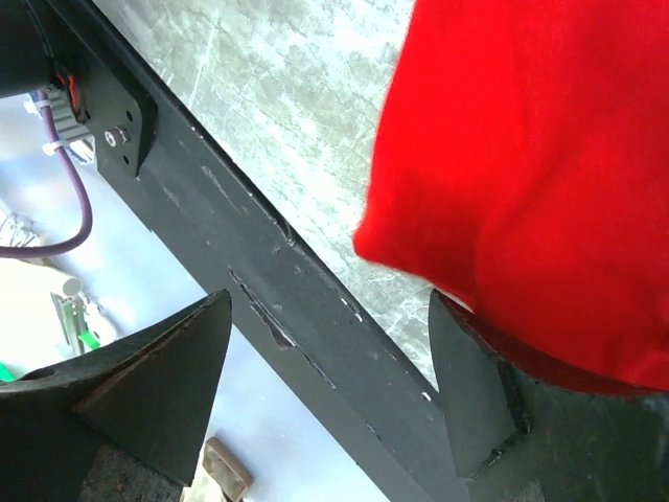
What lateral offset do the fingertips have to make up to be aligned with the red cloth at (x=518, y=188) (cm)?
right by 5.7 centimetres
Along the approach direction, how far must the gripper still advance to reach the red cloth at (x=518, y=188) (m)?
0.010 metres
